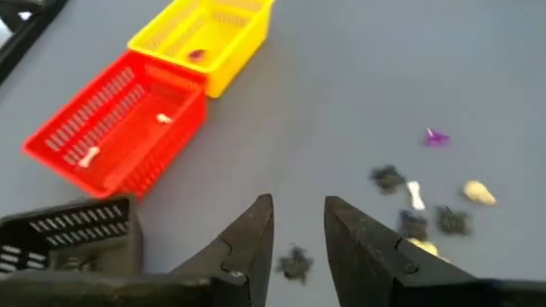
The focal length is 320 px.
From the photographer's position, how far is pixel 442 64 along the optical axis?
0.387 metres

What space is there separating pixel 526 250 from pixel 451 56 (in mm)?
236

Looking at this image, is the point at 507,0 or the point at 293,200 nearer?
the point at 293,200

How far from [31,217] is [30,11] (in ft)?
1.296

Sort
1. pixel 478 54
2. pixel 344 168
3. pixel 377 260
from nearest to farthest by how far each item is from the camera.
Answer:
1. pixel 377 260
2. pixel 344 168
3. pixel 478 54

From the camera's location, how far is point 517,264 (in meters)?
0.260

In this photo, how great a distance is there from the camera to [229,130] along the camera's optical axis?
34.7cm

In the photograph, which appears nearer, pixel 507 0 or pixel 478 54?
pixel 478 54

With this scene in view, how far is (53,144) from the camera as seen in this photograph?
30.0 cm

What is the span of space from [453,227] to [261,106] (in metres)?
0.224

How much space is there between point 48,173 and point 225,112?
20.3cm

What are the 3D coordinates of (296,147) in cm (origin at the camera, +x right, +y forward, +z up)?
(2.4, 33.2, 0.6)

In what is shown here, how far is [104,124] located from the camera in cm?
34.3

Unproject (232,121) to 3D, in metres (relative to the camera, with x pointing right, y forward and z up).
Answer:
(-0.045, 0.355, 0.036)

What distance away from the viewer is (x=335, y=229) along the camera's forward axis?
3.53 inches

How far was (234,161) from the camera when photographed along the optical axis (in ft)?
1.070

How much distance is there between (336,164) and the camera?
0.319 m
